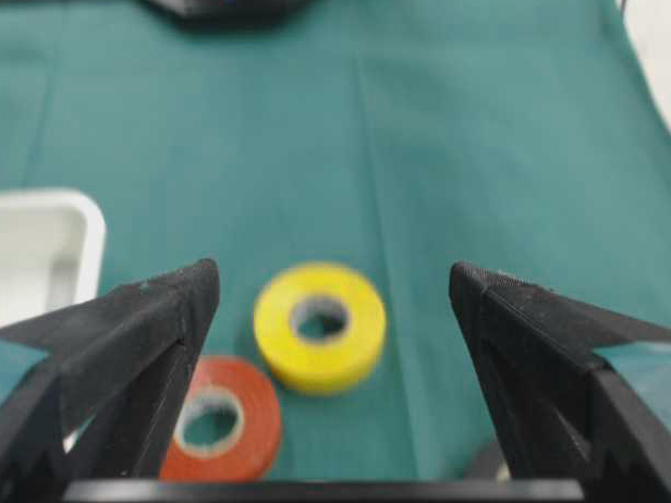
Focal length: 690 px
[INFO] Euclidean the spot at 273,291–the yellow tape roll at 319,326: 3.4 cm
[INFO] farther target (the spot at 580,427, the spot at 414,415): the spot at 414,415
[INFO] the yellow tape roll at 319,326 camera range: 41.0 cm
